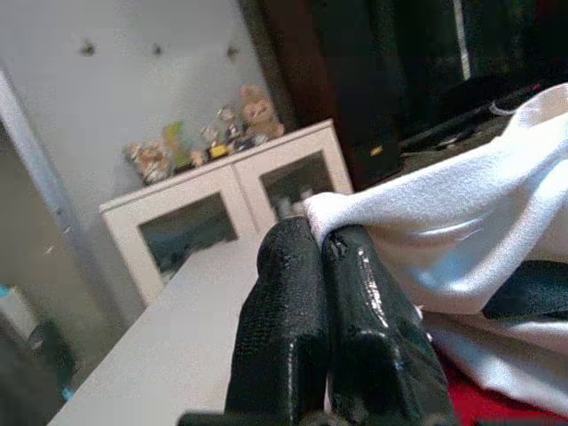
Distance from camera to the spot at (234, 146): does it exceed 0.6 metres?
Yes.

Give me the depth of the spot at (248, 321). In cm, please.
Maybe 6.3 centimetres.

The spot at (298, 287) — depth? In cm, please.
Estimated at 6.4 centimetres.

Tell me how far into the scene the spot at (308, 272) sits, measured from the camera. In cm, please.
About 6.8 centimetres from the camera.

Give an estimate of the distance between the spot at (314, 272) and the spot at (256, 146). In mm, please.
Approximately 1053 millimetres.

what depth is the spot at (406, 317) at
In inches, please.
About 2.4 inches from the camera.

